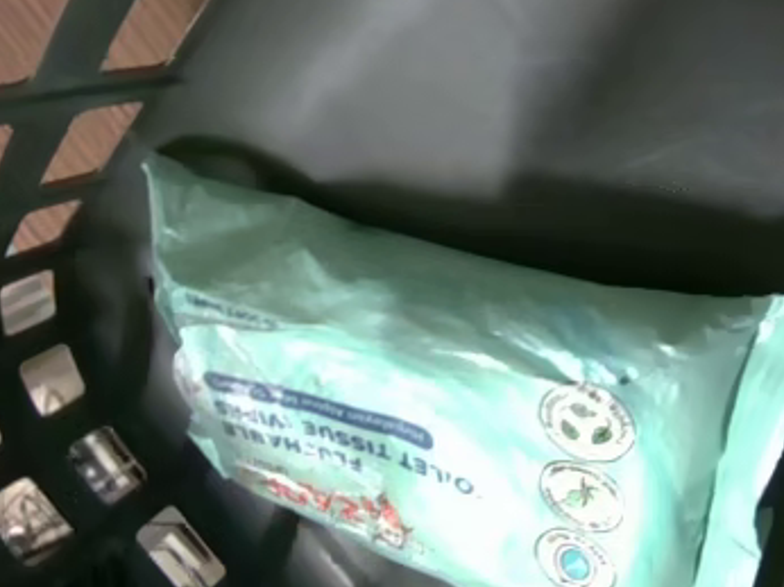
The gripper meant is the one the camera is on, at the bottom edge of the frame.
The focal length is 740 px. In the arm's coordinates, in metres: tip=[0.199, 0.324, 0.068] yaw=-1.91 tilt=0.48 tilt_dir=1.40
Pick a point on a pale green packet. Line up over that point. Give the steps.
Pale green packet: pixel (517, 420)
Where the gripper would land: (551, 462)
Gap right in the image ≈ -0.006 m
Gap up in the image ≈ 0.006 m
Image right, in the arm's axes = (cos(yaw), sin(yaw)) = (cos(-1.91), sin(-1.91)) = (-0.333, -0.943)
Image up, in the arm's axes = (-sin(yaw), cos(yaw)) = (0.943, -0.333)
Move = gap right × image right + gap up × image up = -0.006 × (-0.333, -0.943) + 0.006 × (0.943, -0.333) = (0.008, 0.004) m
New position = tip + move = (0.199, 0.324) + (0.008, 0.004) = (0.207, 0.328) m
Distance to move = √(0.008² + 0.004²) = 0.009 m
Already lined up (within 0.02 m)? 0.009 < 0.02, so yes
